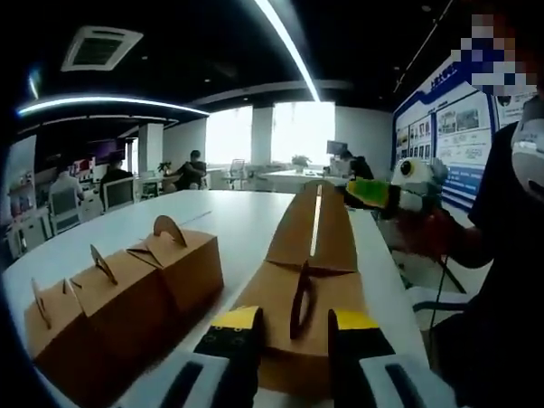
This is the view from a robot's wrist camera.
Estimate the distance between the camera and pixel (233, 202). Report lengths in metres. -> 0.831 m.
what depth is pixel (391, 190) at
Report lengths in metres. -> 0.173 m.
Along the viewing direction, how far away is pixel (319, 384), in metres? -> 0.081 m.
Which of these is closer to the viewer: pixel (194, 251) or pixel (316, 137)? -> Pixel (194, 251).
Let me check the distance from pixel (233, 202) to pixel (404, 109). Report lengths in metres. -> 3.439 m.
